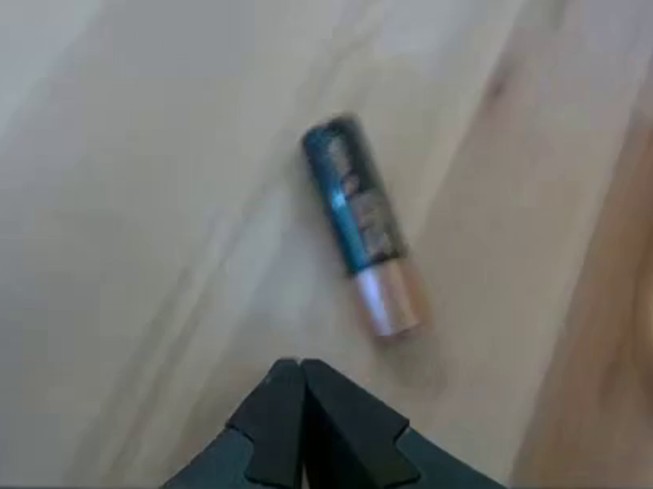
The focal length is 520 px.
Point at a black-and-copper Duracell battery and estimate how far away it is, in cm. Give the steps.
Position in the image: (345, 176)
Edge pixels: (325, 123), (405, 331)
Size in pixels = √((405 - 325)² + (331 - 123)²) = 223 px
Real size ≈ 5.0 cm
Depth = focal length × real size / size in pixels = 520 × 5.0 / 223 = 11.7 cm
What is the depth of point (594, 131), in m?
0.153
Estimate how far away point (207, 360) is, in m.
0.111
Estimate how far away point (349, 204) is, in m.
0.115
